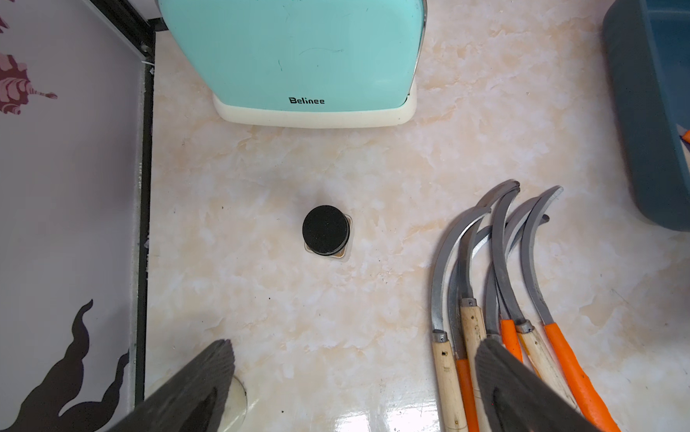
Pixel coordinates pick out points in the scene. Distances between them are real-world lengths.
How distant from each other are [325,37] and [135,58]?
0.396 metres

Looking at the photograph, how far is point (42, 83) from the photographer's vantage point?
0.299 metres

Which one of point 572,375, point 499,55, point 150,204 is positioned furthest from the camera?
point 499,55

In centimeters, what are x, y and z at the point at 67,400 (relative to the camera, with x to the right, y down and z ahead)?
(-29.1, 18.1, 28.7)

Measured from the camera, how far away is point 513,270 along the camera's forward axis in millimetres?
321

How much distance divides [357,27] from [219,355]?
0.788 feet

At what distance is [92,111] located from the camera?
351 mm

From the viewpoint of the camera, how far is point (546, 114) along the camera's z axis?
360 millimetres

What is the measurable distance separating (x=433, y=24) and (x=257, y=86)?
0.974 feet

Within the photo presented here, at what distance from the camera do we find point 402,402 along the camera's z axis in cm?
29.7

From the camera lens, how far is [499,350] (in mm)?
85

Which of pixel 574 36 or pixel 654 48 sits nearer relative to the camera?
pixel 654 48

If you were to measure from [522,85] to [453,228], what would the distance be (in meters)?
0.234

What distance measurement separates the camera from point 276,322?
0.319 m

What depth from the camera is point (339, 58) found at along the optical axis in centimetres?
25.0

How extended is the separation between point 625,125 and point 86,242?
0.699 m

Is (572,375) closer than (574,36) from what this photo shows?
Yes

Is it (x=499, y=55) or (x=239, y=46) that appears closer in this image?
(x=239, y=46)

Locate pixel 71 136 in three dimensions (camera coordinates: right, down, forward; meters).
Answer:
(-0.332, -0.090, 0.322)

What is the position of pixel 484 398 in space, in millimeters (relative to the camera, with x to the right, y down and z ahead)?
(49, 60, 93)

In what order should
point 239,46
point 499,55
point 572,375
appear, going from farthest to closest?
point 499,55, point 572,375, point 239,46

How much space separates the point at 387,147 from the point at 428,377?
0.888 ft

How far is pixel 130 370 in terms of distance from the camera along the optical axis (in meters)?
0.355
